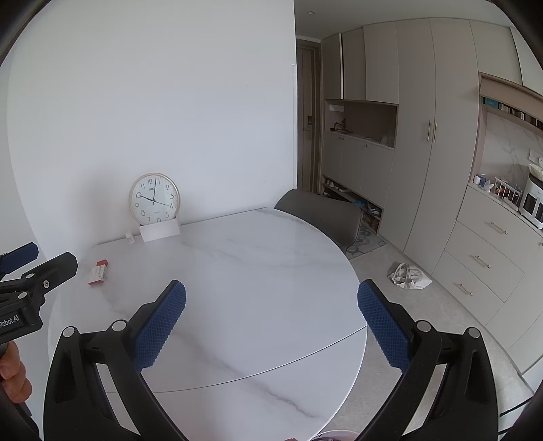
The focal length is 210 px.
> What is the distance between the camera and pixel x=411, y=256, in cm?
About 167.0 centimeters from the camera.
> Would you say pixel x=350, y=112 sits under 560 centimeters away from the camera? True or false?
true
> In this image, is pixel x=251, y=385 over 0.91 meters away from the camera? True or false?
false
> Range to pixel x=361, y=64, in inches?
It's roughly 60.7 inches from the lens.
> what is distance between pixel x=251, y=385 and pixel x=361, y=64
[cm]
Approximately 253.8 centimeters.
